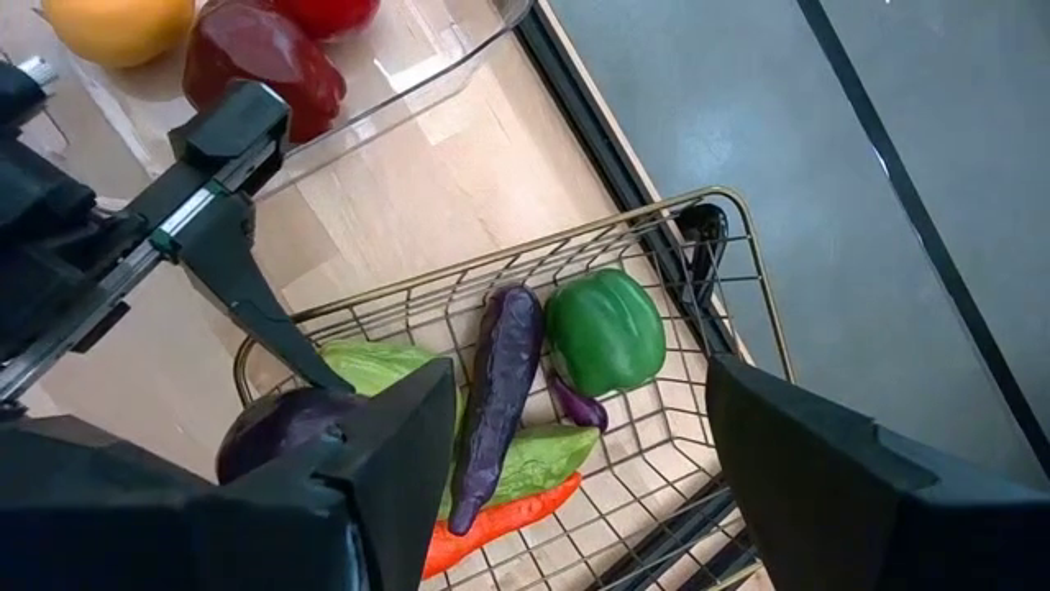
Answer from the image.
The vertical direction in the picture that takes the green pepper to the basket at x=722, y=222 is up.
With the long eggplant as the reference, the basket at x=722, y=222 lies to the right in the picture.
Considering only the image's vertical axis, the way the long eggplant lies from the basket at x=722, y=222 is down.
